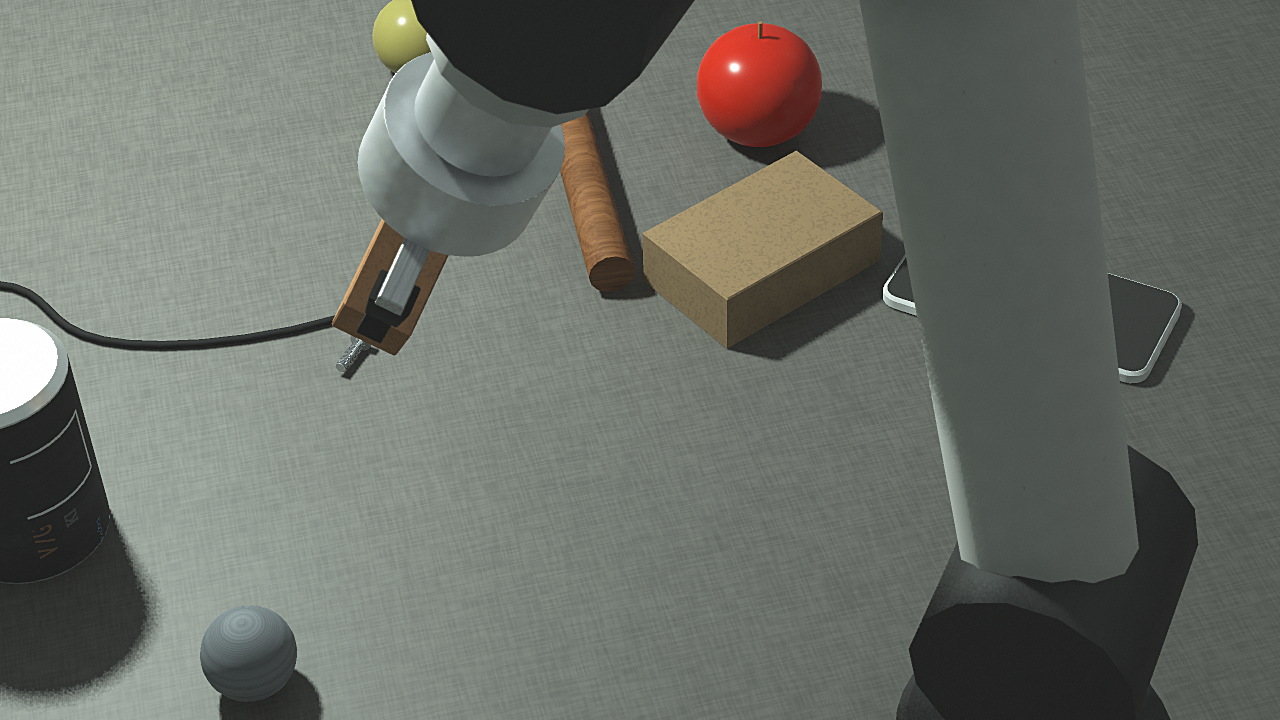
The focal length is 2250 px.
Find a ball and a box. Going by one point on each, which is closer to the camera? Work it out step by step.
Ball: at (248, 653), depth ≈ 98.6 cm
Box: at (761, 248), depth ≈ 117.8 cm
Compare the depths: 98.6 < 117.8
Closer: ball
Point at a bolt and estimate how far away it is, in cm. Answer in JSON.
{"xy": [351, 353], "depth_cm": 116.8}
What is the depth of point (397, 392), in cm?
115.7
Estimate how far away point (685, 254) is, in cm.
117.6
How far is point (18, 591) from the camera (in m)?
1.066
